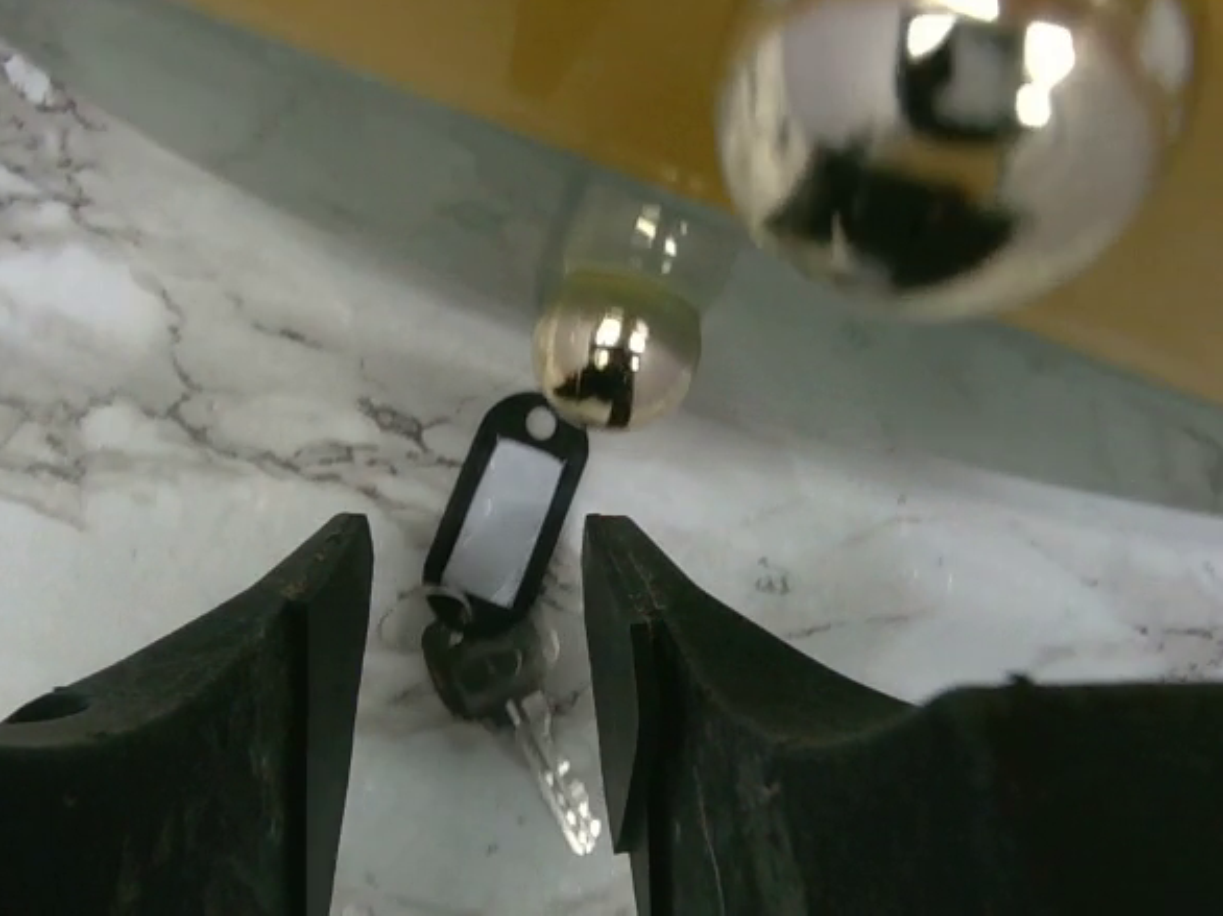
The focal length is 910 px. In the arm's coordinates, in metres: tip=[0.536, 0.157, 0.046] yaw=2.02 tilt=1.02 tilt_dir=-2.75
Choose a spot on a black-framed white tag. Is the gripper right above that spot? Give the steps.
Black-framed white tag: pixel (514, 499)
Going straight down, the gripper lands at: (472, 535)
Gap right in the image ≈ 0.008 m
Gap up in the image ≈ 0.006 m
Image right, in the arm's axes = (cos(yaw), sin(yaw)) = (cos(2.02), sin(2.02)) = (-0.434, 0.901)
Image up, in the arm's axes = (-sin(yaw), cos(yaw)) = (-0.901, -0.434)
Move = gap right × image right + gap up × image up = 0.008 × (-0.434, 0.901) + 0.006 × (-0.901, -0.434) = (-0.009, 0.005) m
Goal = tip + move = (0.536, 0.157) + (-0.009, 0.005) = (0.527, 0.162) m
Distance to move = √((-0.009)² + 0.005²) = 0.010 m
Lined up (within 0.02 m)? 0.010 < 0.02, so yes
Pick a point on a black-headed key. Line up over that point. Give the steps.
Black-headed key: pixel (489, 670)
Going straight down, the gripper lands at: (472, 535)
Gap right in the image ≈ 0.003 m
Gap up in the image ≈ -0.026 m
Image right, in the arm's axes = (cos(yaw), sin(yaw)) = (cos(2.02), sin(2.02)) = (-0.434, 0.901)
Image up, in the arm's axes = (-sin(yaw), cos(yaw)) = (-0.901, -0.434)
Move = gap right × image right + gap up × image up = 0.003 × (-0.434, 0.901) + (-0.026) × (-0.901, -0.434) = (0.022, 0.014) m
Goal = tip + move = (0.536, 0.157) + (0.022, 0.014) = (0.558, 0.171) m
Distance to move = √(0.022² + 0.014²) = 0.026 m
Lined up before moving (within 0.02 m)? 0.026 ≥ 0.02, so no
